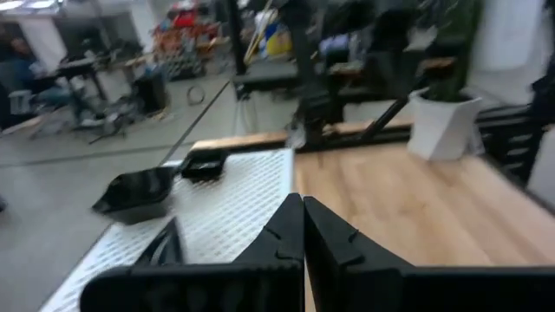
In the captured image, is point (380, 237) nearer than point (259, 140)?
Yes

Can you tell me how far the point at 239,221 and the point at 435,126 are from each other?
18.45 inches

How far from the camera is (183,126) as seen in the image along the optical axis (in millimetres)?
3264

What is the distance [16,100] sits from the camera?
3707 mm

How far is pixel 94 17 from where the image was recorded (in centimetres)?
388.4

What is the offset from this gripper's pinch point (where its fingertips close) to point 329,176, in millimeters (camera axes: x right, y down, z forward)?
(100, 20, 513)

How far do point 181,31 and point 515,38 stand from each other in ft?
14.348

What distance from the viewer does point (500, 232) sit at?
42.6 cm

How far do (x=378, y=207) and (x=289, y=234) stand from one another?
1.585ft

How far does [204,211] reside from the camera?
0.468m

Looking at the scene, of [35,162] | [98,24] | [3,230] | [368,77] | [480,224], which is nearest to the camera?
[368,77]

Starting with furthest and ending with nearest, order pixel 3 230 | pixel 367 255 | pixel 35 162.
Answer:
pixel 35 162, pixel 3 230, pixel 367 255

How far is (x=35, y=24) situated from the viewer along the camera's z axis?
12.087ft

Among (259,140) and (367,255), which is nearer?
(367,255)

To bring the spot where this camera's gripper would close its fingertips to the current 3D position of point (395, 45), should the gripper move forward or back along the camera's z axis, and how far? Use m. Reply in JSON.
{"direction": "forward", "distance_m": 0.253}

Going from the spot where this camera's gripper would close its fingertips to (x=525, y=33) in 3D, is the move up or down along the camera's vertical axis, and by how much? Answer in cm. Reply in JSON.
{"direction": "up", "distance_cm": 140.7}

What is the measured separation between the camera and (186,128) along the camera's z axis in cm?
317.5

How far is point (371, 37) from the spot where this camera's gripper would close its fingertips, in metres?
0.339

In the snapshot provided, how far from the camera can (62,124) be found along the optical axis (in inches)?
151.42

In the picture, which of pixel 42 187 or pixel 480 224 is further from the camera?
pixel 42 187

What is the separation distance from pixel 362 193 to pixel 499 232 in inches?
8.76

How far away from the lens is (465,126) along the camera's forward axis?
589mm

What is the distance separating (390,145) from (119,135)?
337.4 centimetres

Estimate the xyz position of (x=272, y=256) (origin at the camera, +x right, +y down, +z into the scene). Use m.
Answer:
(-0.002, 0.022, 0.061)

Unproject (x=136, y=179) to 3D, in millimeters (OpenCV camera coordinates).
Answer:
(-268, 40, 523)

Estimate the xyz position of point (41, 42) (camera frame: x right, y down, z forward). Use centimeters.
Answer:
(-321.8, -157.1, 374.5)

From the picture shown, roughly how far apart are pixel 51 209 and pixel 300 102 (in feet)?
7.767
